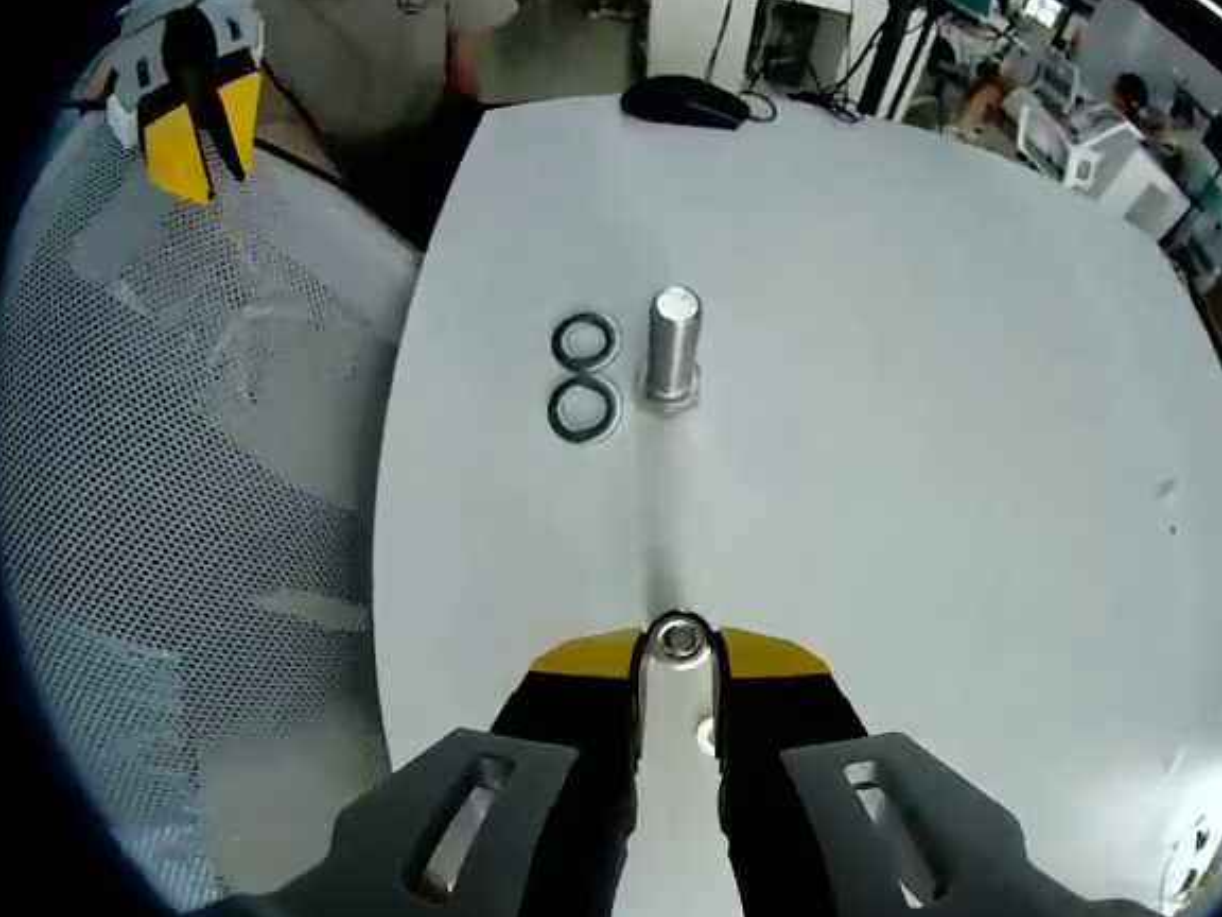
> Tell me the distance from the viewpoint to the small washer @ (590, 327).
about 23.4 centimeters
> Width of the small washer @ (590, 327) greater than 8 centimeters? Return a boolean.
false
